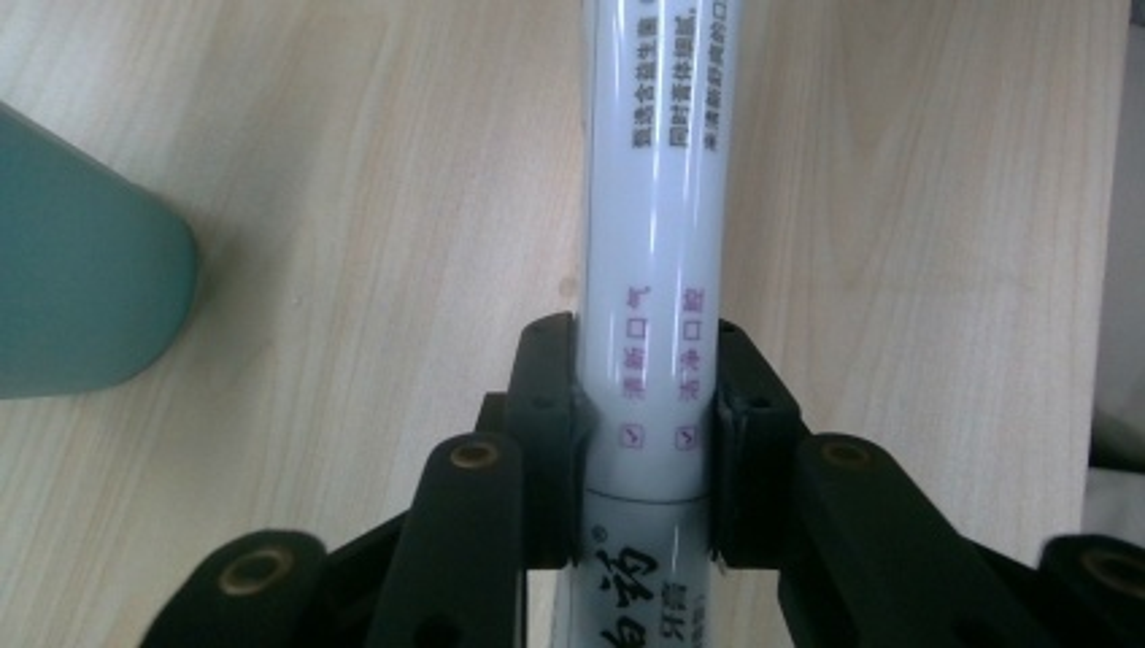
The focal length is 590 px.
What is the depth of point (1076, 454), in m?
0.160
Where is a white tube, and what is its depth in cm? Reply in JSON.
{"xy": [662, 41], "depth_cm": 7.5}
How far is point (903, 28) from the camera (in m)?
0.185
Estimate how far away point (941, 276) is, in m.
0.171
